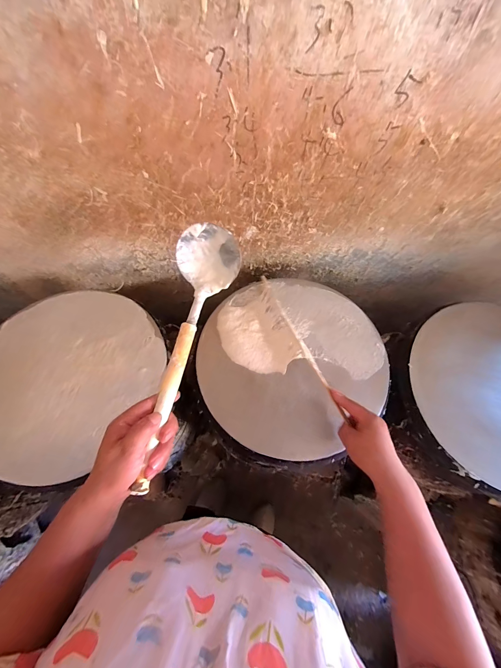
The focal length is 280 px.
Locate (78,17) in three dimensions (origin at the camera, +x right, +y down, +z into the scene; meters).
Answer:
(-0.179, -0.331, 0.295)

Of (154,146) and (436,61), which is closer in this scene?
(436,61)

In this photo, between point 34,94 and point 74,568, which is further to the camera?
point 34,94

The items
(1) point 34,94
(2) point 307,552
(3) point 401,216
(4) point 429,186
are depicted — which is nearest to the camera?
(1) point 34,94

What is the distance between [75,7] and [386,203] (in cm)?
50.6

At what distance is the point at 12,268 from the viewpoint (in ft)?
2.235

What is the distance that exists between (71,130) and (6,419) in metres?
0.492

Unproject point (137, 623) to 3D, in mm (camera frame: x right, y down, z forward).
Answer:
(-98, 251, 244)

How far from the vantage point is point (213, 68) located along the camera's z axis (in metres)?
0.338

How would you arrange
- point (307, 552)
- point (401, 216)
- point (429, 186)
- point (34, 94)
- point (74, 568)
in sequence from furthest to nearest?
point (307, 552) → point (401, 216) → point (429, 186) → point (34, 94) → point (74, 568)

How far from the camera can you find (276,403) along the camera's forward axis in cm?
52.5

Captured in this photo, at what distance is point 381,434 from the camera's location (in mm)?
407

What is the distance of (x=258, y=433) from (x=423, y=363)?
36.5 cm

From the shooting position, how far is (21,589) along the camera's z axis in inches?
11.59

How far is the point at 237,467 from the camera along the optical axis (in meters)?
1.164

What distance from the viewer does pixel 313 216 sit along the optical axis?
21.80 inches

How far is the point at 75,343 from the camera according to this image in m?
0.561

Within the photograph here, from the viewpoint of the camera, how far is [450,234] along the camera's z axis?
0.609 m

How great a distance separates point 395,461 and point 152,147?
1.877 feet

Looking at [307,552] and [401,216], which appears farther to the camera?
[307,552]

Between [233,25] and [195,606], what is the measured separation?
608mm

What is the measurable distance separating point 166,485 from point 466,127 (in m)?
1.427

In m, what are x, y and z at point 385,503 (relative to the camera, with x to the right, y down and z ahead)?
(0.178, 0.224, 0.372)
